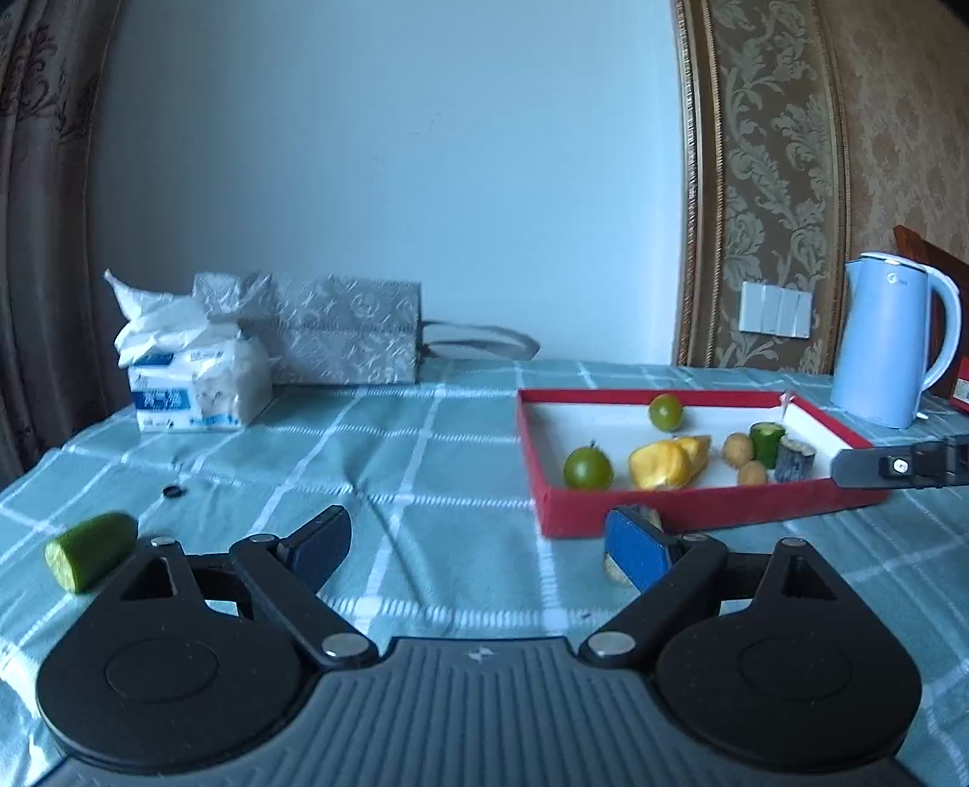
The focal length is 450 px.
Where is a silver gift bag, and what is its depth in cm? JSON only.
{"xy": [327, 329], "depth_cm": 49.5}
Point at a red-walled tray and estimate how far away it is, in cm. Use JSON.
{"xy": [556, 422], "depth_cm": 41.5}
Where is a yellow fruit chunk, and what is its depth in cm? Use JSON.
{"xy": [658, 465], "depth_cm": 29.4}
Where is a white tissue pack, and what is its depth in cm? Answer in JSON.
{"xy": [197, 375], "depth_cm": 35.7}
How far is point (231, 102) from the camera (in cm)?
64.9
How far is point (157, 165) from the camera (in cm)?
67.7
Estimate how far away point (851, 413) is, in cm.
47.3
